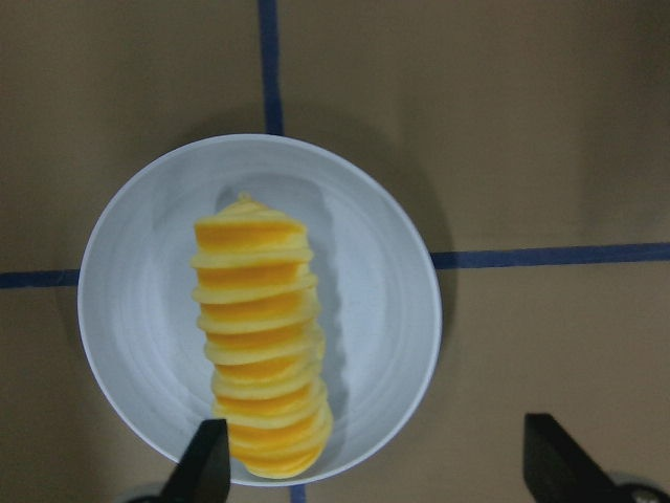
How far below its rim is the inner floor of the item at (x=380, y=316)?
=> 0.028 m
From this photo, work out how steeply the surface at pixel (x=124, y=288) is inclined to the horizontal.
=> 42°
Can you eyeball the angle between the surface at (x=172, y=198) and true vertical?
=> 46°
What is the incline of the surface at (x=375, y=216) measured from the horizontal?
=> 47°
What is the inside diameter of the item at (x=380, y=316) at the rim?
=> 0.192 m
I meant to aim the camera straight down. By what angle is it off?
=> 13°
